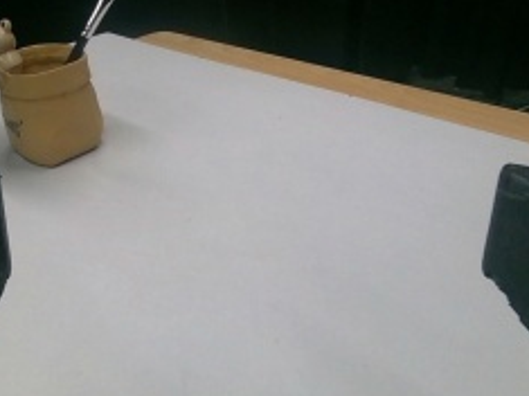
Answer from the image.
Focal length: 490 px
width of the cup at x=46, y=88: 7.2 cm
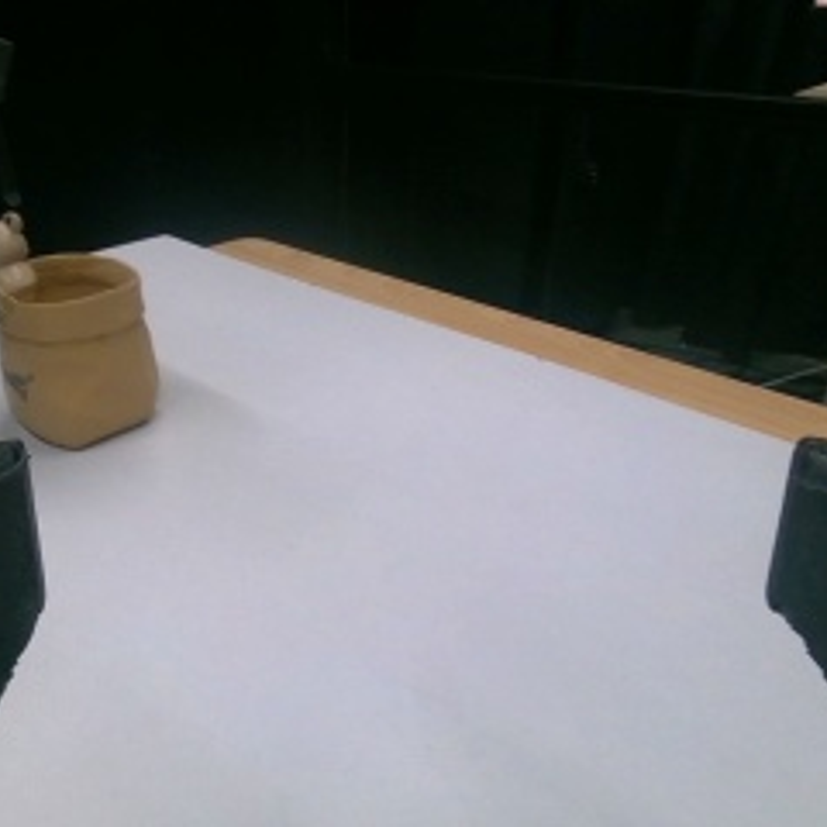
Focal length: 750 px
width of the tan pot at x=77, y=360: 7.0 cm
